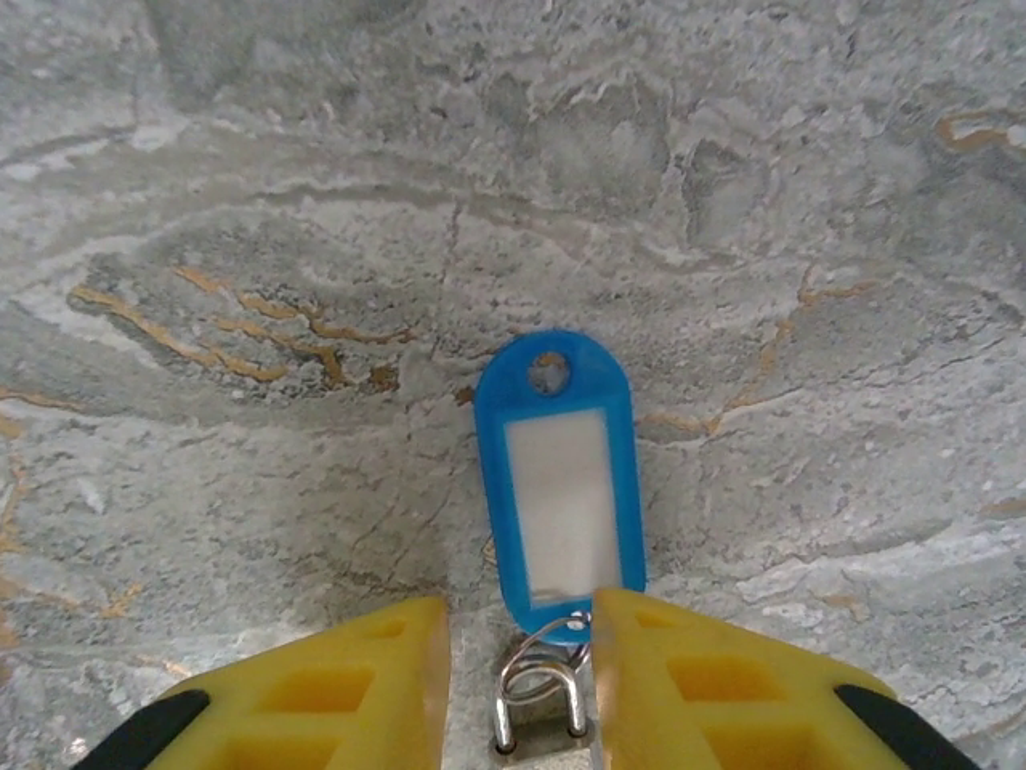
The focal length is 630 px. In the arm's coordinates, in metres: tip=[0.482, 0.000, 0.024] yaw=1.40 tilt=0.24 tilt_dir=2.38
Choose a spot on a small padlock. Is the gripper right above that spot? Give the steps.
Small padlock: at (537, 730)
Where the gripper would land: (518, 608)
Offset right in the image ≈ 0.003 m
Offset up in the image ≈ -0.026 m
Image right, in the arm's axes = (cos(yaw), sin(yaw)) = (cos(1.40), sin(1.40)) = (0.170, 0.985)
Image up, in the arm's axes = (-sin(yaw), cos(yaw)) = (-0.985, 0.170)
Move = offset right × image right + offset up × image up = 0.003 × (0.170, 0.985) + (-0.026) × (-0.985, 0.170) = (0.026, -0.001) m
Goal = tip + move = (0.482, 0.000) + (0.026, -0.001) = (0.508, -0.001) m
Length of the move = √(0.026² + (-0.001)²) = 0.026 m
Lined up (within 0.02 m)? 0.026 ≥ 0.02, so no
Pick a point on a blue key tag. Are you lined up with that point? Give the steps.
Blue key tag: at (560, 488)
Where the gripper would land: (518, 608)
Offset right in the image ≈ 0.007 m
Offset up in the image ≈ 0.018 m
Image right, in the arm's axes = (cos(yaw), sin(yaw)) = (cos(1.40), sin(1.40)) = (0.170, 0.985)
Image up, in the arm's axes = (-sin(yaw), cos(yaw)) = (-0.985, 0.170)
Move = offset right × image right + offset up × image up = 0.007 × (0.170, 0.985) + 0.018 × (-0.985, 0.170) = (-0.017, 0.010) m
Goal = tip + move = (0.482, 0.000) + (-0.017, 0.010) = (0.465, 0.010) m
Length of the move = √((-0.017)² + 0.010²) = 0.01972 m
Lined up (within 0.02 m)? 0.01972 < 0.02, so yes
